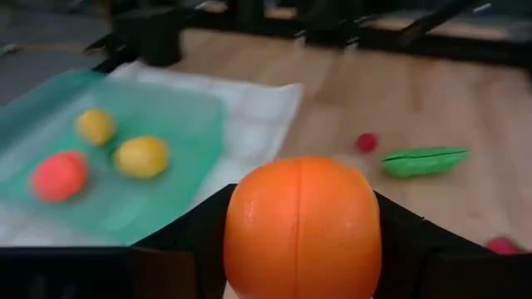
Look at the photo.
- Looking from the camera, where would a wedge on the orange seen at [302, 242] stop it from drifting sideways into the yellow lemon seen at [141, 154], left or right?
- Left.
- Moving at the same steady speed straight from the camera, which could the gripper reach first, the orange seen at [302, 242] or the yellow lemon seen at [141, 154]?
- The orange.
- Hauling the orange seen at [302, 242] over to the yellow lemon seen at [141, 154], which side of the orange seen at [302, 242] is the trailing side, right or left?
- Right.
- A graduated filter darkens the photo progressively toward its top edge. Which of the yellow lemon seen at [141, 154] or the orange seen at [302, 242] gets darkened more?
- The yellow lemon.
